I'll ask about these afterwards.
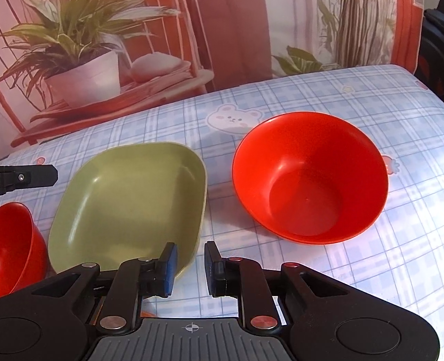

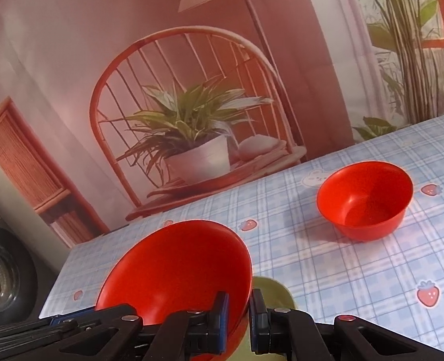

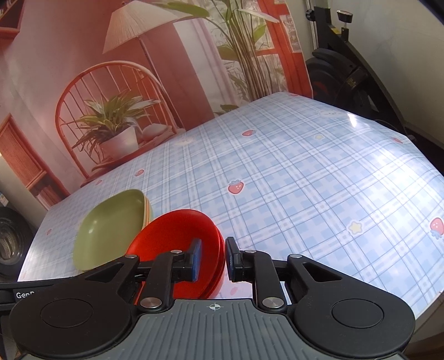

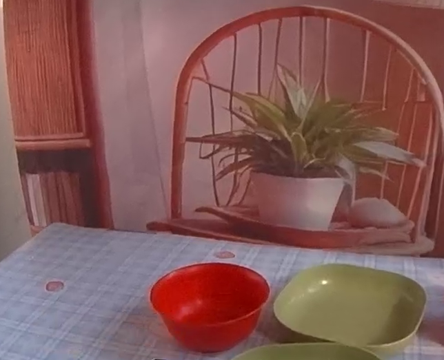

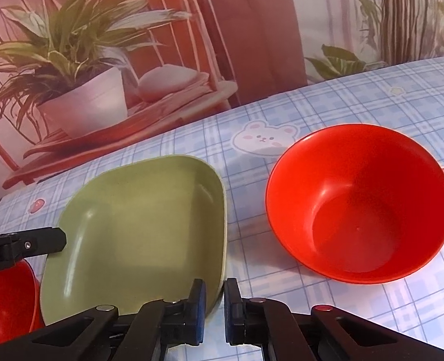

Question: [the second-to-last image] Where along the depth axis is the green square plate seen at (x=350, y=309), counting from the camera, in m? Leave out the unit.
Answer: 0.522

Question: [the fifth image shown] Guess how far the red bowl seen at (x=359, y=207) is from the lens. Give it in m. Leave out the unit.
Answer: 0.210

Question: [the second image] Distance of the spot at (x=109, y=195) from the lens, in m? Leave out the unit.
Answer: 0.704

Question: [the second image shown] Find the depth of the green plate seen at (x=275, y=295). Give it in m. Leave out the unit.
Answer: 0.272

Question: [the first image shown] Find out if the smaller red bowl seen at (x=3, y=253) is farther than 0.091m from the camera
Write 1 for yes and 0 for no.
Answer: 1

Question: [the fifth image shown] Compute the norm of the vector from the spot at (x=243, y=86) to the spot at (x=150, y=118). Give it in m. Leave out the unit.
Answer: 0.152

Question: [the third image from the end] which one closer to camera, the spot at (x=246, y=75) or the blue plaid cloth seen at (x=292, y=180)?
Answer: blue plaid cloth seen at (x=292, y=180)

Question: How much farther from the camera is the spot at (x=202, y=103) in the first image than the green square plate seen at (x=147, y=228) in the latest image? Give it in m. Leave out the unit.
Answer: 0.121

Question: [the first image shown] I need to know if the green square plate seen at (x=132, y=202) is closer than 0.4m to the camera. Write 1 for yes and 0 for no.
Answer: 1

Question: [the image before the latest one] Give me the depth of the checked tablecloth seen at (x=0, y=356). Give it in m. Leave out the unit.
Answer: 0.482

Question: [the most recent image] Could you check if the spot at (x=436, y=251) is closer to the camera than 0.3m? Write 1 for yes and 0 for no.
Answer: 1

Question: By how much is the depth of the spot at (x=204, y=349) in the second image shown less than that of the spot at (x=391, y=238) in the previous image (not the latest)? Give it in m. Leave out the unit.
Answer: 0.675

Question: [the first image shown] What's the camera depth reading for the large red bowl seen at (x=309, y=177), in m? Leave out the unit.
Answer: 0.224

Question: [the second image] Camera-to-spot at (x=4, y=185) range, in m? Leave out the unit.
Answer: 1.156

